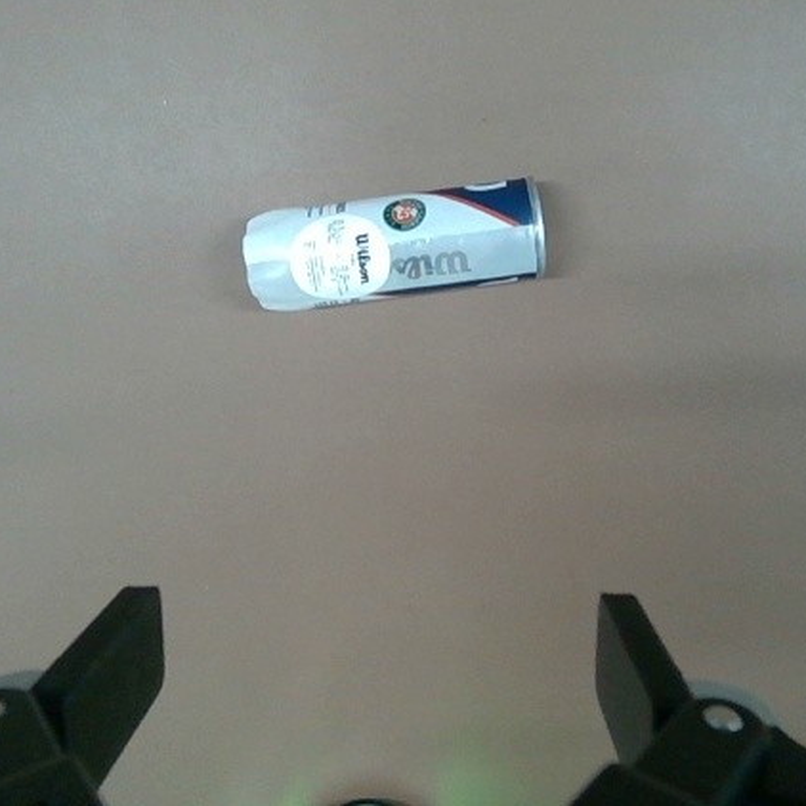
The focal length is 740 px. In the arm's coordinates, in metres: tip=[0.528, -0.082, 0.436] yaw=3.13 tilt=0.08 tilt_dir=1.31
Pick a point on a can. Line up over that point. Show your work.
Can: pixel (386, 247)
Going straight down, the gripper lands at: (426, 340)
Error right in the image ≈ -0.025 m
Error up in the image ≈ 0.077 m
Image right, in the arm's axes = (cos(yaw), sin(yaw)) = (cos(3.13), sin(3.13)) = (-1.000, 0.012)
Image up, in the arm's axes = (-sin(yaw), cos(yaw)) = (-0.012, -1.000)
Move = error right × image right + error up × image up = -0.025 × (-1.000, 0.012) + 0.077 × (-0.012, -1.000) = (0.024, -0.077) m
Target = tip + move = (0.528, -0.082) + (0.024, -0.077) = (0.552, -0.159) m
Length of the move = √(0.024² + (-0.077)²) = 0.081 m
Already lined up (within 0.02 m)? 0.081 ≥ 0.02, so no
